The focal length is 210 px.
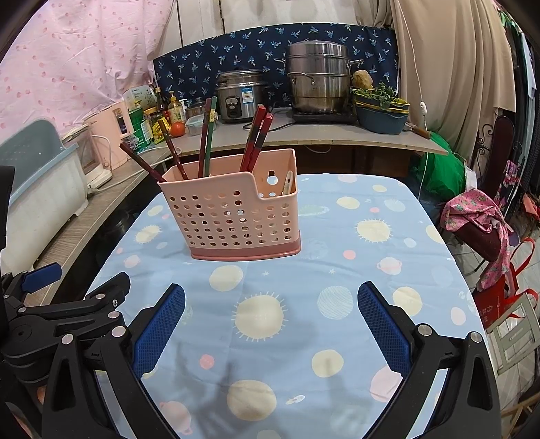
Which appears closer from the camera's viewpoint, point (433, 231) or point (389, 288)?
point (389, 288)

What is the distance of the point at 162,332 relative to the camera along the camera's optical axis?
79 millimetres

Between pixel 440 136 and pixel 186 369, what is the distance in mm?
1464

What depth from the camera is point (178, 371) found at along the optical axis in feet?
0.636

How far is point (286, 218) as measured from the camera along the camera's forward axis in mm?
289

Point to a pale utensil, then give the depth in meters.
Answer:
(288, 183), 0.307 meters

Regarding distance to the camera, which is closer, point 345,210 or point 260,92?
point 345,210

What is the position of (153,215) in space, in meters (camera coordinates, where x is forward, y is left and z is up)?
(0.473, 0.288, 0.011)

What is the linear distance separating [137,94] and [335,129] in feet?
3.581

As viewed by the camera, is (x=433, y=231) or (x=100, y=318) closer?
(x=100, y=318)

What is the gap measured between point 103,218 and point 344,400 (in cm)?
56.4

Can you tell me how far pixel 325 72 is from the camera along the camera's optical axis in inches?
26.80

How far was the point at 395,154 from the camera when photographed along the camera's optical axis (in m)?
0.754

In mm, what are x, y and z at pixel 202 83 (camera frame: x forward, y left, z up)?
(1062, 408, 828)

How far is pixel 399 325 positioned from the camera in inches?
2.65

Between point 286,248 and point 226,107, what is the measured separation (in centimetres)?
82.8

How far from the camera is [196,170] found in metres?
0.309

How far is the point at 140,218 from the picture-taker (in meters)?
0.471
